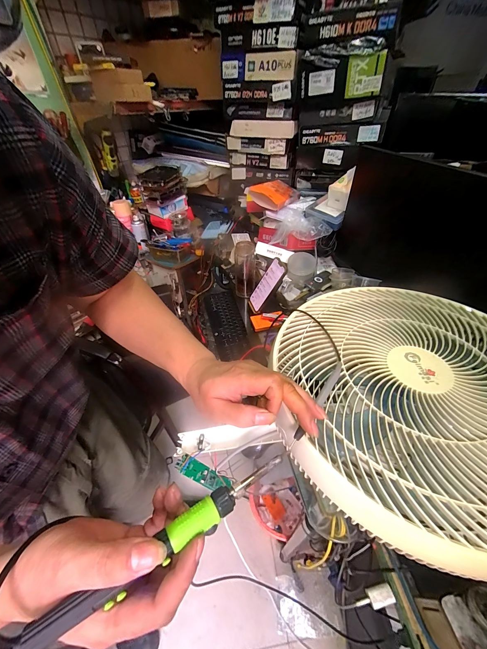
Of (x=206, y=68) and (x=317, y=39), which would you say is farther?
(x=206, y=68)

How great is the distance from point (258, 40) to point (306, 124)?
0.27 metres

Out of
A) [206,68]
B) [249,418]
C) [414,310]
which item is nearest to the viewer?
[249,418]

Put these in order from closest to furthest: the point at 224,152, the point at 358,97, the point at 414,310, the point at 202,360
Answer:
the point at 202,360 → the point at 414,310 → the point at 358,97 → the point at 224,152

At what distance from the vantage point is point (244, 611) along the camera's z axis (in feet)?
3.00

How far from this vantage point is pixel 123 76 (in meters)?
0.80

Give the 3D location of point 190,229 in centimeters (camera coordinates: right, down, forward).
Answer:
(-23.8, -42.6, 114.6)

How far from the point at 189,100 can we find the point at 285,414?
124.7cm

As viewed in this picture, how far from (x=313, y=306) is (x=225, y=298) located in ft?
2.11

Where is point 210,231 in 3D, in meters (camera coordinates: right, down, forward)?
(-0.151, -0.425, 1.170)

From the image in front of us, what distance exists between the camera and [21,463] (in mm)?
298

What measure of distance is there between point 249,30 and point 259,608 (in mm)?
1900

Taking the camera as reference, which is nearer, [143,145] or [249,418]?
[249,418]

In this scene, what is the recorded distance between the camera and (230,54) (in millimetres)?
840

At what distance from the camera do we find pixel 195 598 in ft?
3.08

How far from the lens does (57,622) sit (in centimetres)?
16.3

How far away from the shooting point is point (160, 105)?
0.87m

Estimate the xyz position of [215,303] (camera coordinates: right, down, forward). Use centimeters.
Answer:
(-11.4, -8.7, 103.6)

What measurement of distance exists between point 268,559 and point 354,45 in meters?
1.68

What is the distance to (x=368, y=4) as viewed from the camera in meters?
0.62

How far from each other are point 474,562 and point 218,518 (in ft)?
0.71

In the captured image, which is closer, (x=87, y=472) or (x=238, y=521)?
(x=87, y=472)

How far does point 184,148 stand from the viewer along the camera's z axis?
1.18m
